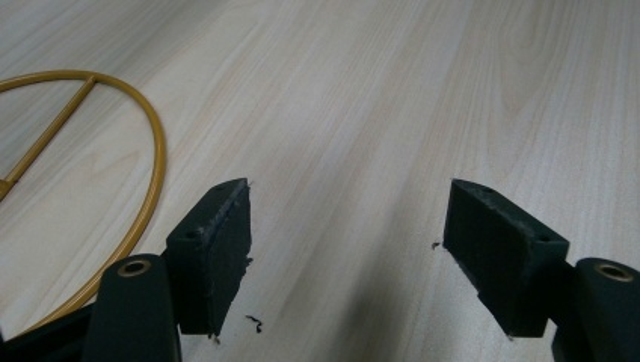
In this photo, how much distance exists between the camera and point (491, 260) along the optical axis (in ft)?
0.256

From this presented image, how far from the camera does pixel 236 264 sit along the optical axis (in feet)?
0.290

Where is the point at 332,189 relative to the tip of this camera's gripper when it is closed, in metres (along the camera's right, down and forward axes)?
(-0.004, -0.004, 0.040)

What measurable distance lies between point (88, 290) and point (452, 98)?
0.637ft

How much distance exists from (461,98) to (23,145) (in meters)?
0.237

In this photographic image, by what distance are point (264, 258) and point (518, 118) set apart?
143mm

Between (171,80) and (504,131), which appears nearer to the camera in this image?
(504,131)

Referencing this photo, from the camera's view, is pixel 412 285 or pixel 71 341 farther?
pixel 412 285

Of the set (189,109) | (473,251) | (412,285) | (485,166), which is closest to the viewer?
(473,251)

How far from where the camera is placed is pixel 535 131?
0.532ft

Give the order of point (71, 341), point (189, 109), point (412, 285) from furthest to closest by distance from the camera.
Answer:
point (189, 109), point (412, 285), point (71, 341)

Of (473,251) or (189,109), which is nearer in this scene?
(473,251)

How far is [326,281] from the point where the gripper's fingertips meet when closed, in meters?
0.040

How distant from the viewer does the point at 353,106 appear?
176 millimetres

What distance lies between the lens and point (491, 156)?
15.7cm

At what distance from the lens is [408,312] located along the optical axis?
127mm

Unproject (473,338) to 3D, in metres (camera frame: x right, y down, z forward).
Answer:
(0.057, 0.059, 0.121)

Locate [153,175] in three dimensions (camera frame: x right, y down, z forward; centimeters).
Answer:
(-8.2, -0.3, 16.0)

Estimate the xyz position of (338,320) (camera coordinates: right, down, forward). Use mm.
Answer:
(7, 54, 127)

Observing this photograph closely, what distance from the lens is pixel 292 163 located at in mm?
162

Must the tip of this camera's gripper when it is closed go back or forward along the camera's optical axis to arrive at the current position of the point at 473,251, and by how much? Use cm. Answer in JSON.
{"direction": "back", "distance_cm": 2.9}

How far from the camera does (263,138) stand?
17.0 cm

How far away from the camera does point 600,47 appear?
0.186 meters

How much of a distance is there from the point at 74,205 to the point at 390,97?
0.168 meters

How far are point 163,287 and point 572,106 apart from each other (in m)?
0.201

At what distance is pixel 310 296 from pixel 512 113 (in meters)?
0.136

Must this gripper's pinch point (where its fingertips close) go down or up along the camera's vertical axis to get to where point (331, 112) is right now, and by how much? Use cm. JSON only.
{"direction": "up", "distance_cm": 4.4}
